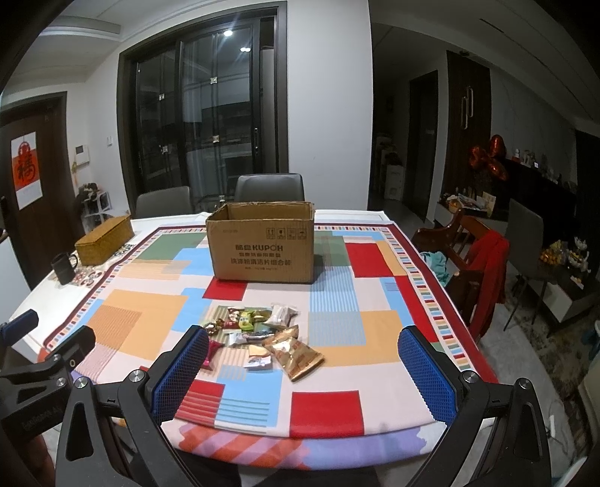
The spot at pixel (364, 283) has a depth from the camera of 51.8 cm.
The spot at pixel (452, 201) sits 201.6 cm from the camera.
In the real scene, the spot at pixel (452, 201) and the spot at pixel (261, 314) are separated by 239.4 cm, point to point.
The camera is separated from the spot at pixel (133, 244) by 72.1 cm.
The range from the camera to the spot at pixel (261, 314) is 42.5 cm.
